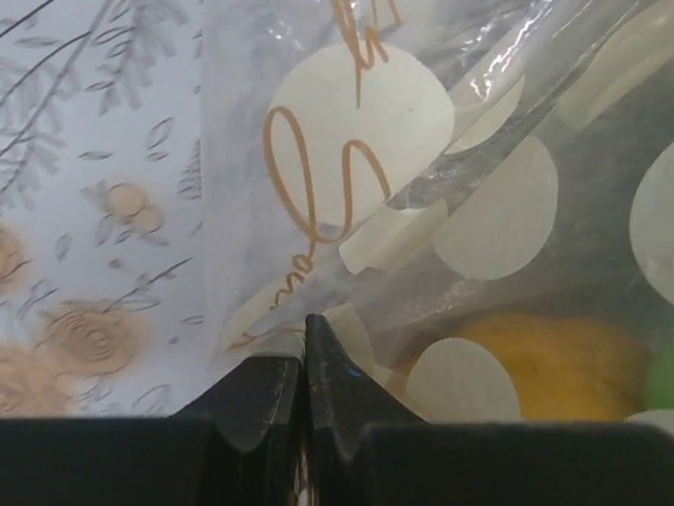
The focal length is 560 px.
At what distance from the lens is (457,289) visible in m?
0.15

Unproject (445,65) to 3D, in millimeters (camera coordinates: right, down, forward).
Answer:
(26, -46, 137)

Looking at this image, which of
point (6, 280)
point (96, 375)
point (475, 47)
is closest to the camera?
point (475, 47)

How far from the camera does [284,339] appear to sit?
12.0 cm

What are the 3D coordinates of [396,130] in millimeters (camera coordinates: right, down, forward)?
(15, -31, 143)

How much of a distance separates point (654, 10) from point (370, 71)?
0.223 feet

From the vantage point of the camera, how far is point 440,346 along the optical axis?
6.09 inches

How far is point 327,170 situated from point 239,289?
4.5 centimetres

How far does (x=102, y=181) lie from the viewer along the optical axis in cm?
14.3

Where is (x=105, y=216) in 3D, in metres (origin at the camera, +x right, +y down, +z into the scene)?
(-0.064, -0.010, 0.149)

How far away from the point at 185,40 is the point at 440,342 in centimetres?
10.2

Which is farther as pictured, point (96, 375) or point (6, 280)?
point (96, 375)

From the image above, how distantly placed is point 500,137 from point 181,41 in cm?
8.2

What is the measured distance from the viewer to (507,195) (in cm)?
14.7

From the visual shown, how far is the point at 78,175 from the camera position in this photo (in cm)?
14.2

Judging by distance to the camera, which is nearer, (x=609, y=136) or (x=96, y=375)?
(x=609, y=136)

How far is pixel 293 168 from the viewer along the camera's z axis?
14.6 cm

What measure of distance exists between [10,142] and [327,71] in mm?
82

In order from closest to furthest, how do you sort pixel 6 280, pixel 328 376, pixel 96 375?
1. pixel 328 376
2. pixel 6 280
3. pixel 96 375

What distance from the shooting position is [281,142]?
14.2cm

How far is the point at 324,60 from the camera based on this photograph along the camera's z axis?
0.13 m

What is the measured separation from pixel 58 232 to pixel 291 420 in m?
0.11
